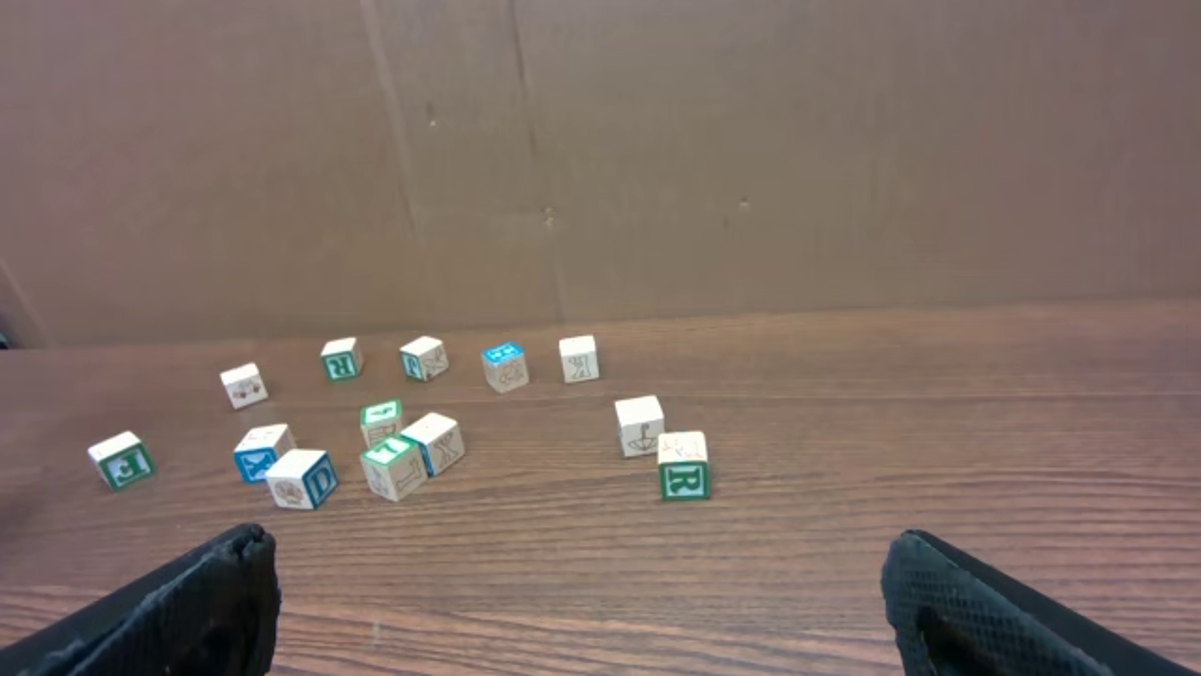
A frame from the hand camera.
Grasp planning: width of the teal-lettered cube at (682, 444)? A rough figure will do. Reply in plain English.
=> Edge to edge, the teal-lettered cube at (682, 444) spans 3 centimeters.
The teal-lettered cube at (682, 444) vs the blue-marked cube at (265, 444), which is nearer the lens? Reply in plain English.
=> Weighing the teal-lettered cube at (682, 444) against the blue-marked cube at (265, 444) for camera distance, the nearer is the teal-lettered cube.
